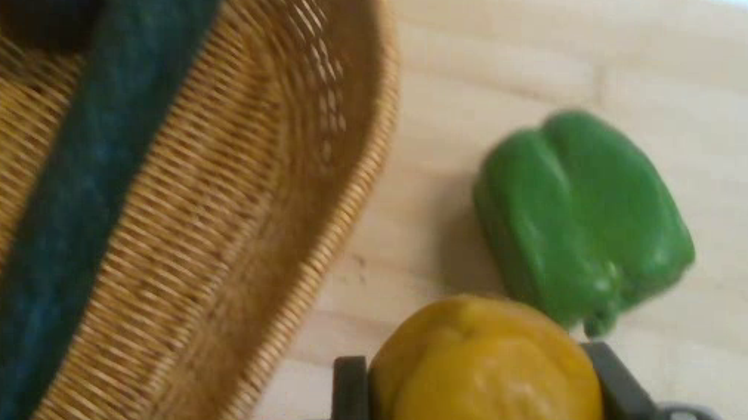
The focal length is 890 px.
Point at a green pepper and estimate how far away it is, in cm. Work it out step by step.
Location: (581, 221)
Endpoints: (519, 130), (631, 308)
Size in pixels = sqrt((631 - 519)^2 + (308 - 130)^2) = 210 px
True size ≈ 7.8 cm
Distance = focal length * true size / size in pixels = 890 * 7.8 / 210 = 33.1 cm
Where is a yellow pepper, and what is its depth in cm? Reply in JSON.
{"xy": [495, 416], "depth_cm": 14.8}
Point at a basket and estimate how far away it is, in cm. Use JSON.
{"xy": [265, 191], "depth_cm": 38.2}
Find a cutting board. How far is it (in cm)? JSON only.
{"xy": [501, 59], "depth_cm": 40.2}
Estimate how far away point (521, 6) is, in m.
0.41
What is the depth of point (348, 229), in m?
0.30
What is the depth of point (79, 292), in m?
0.34
